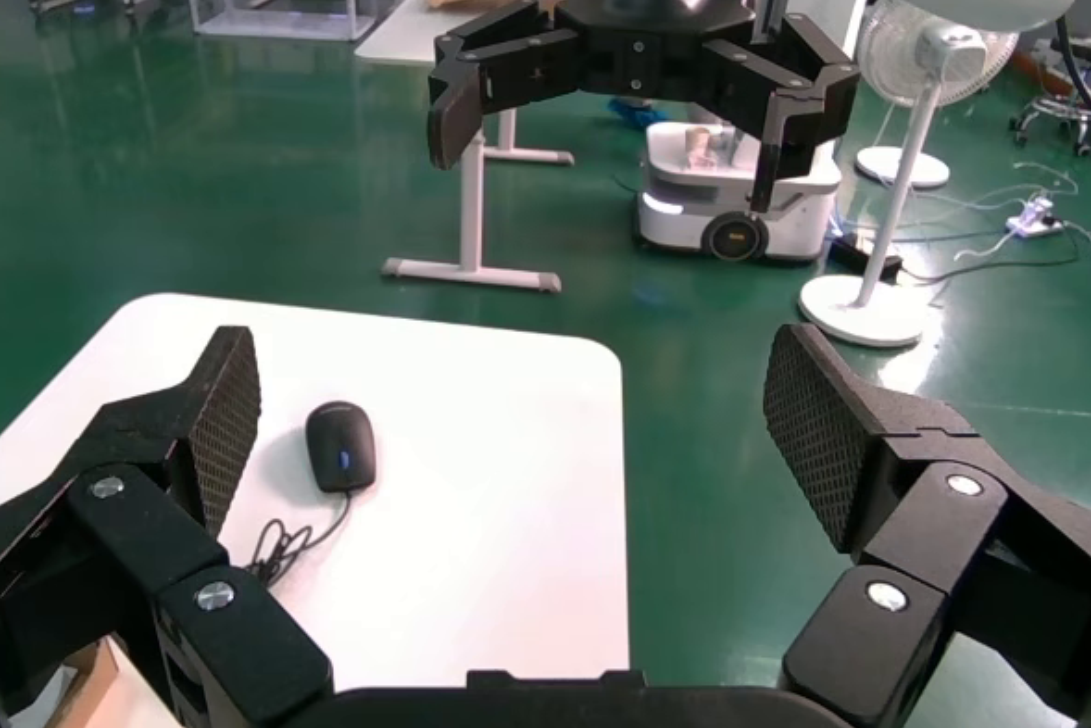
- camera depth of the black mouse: 68 centimeters
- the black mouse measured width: 6 centimeters
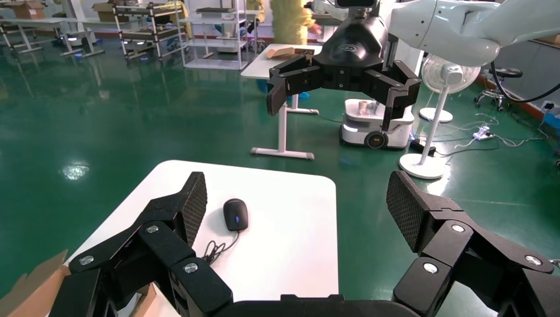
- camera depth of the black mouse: 69 centimeters
